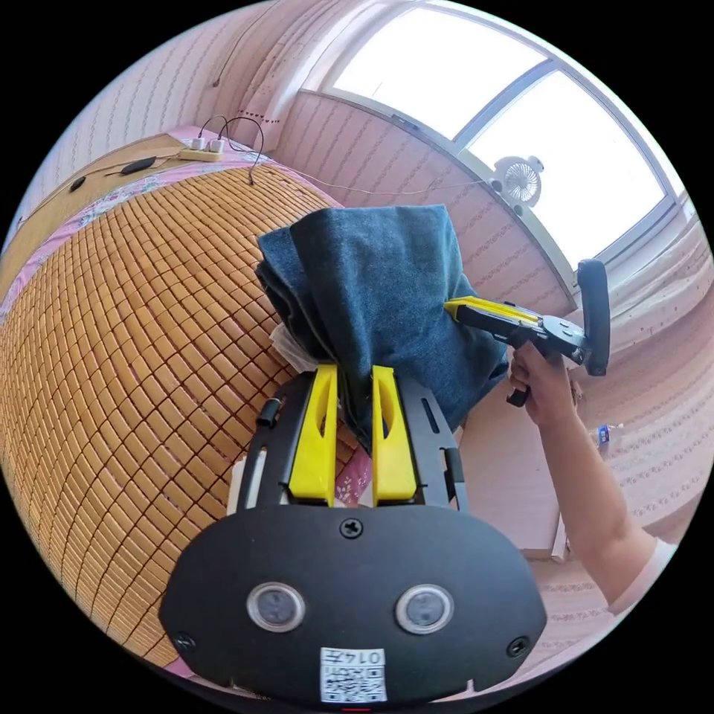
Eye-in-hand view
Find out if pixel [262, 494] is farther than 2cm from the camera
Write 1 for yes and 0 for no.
1
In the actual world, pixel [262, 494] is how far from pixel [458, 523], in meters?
0.061m.
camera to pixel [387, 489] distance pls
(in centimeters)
6.1cm.
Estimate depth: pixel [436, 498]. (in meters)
0.057m.
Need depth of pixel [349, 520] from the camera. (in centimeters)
4.7cm.
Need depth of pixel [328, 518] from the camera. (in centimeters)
4.7cm.
